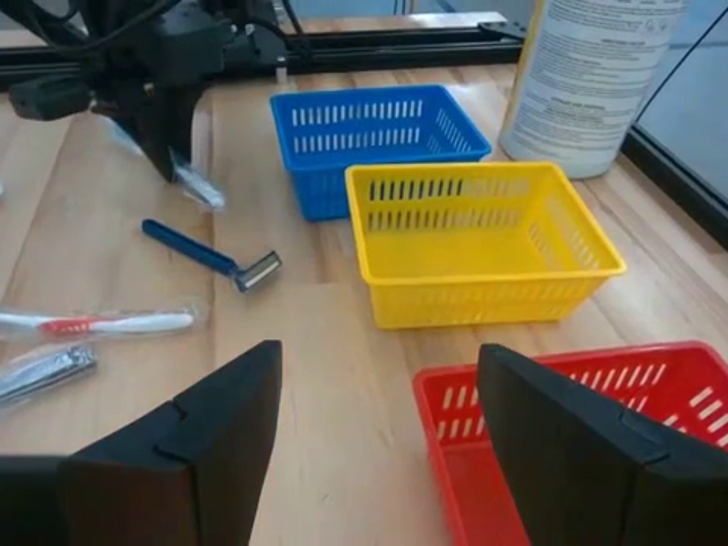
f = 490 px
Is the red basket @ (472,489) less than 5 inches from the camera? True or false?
false
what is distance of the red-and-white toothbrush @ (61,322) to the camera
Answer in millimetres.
294 millimetres
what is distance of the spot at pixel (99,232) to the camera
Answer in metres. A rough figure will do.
0.36 metres
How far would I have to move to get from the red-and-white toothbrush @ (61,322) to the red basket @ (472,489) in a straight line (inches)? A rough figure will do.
10 inches
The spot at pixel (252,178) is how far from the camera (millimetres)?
422 millimetres
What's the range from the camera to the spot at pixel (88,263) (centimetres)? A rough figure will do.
34 centimetres
